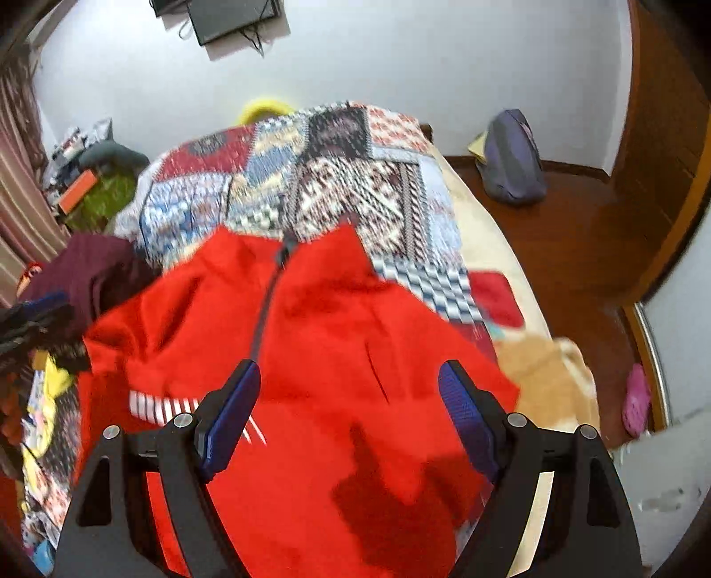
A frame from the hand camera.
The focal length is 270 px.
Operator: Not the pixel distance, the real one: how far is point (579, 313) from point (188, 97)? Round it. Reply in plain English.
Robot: ~204 centimeters
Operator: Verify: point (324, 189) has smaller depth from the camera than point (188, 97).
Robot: Yes
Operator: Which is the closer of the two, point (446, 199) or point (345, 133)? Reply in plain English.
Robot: Pretty sure it's point (446, 199).
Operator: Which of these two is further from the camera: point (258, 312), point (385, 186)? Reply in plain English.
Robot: Point (385, 186) is farther.
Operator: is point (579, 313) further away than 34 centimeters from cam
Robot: Yes
